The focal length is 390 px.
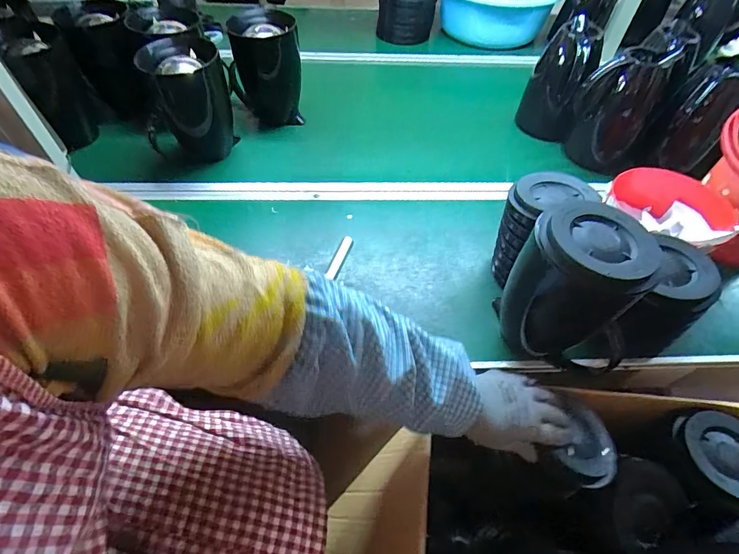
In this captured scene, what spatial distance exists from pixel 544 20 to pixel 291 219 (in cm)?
99.2

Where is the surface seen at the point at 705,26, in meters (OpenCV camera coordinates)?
(0.935, -0.699, 1.090)

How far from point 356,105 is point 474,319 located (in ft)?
2.421

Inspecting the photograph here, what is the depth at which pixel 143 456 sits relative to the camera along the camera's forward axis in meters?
0.354

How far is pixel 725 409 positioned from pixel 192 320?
2.251 feet

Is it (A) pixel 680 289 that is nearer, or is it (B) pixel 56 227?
(B) pixel 56 227

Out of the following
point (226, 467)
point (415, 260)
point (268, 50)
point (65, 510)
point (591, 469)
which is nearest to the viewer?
point (65, 510)

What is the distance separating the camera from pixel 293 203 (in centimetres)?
68.4

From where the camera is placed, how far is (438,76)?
41.75 inches

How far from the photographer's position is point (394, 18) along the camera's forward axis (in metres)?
1.114

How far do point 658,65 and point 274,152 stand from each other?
2.449 ft

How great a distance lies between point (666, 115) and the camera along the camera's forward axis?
0.718m

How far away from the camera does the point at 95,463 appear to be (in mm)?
239

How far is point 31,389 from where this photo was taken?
18.7 cm

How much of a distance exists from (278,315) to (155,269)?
0.090 m

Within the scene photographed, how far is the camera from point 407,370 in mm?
358

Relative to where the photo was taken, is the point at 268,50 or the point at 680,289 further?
the point at 268,50

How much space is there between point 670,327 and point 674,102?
1.510 ft

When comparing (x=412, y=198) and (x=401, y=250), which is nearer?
(x=401, y=250)

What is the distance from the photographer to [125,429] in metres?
0.374

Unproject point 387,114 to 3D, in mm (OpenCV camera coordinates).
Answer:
(50, -454, 1094)

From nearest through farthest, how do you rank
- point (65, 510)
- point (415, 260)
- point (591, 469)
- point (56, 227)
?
point (56, 227), point (65, 510), point (591, 469), point (415, 260)

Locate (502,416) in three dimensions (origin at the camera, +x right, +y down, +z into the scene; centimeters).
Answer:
(13.8, 14.6, 40.7)
